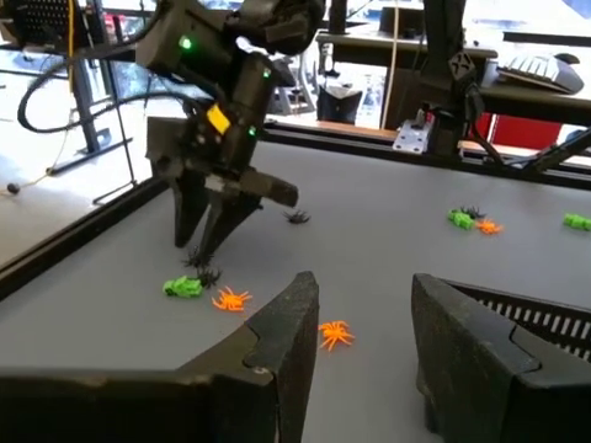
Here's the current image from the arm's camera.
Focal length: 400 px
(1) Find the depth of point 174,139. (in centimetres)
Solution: 37.7 centimetres
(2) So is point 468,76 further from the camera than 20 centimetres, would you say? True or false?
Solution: True
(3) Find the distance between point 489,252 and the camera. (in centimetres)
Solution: 44.0 centimetres
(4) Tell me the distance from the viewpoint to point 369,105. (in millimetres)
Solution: 3131 millimetres
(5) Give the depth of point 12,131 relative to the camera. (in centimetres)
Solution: 319.9 centimetres
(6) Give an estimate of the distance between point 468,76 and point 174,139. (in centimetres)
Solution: 43.8 centimetres
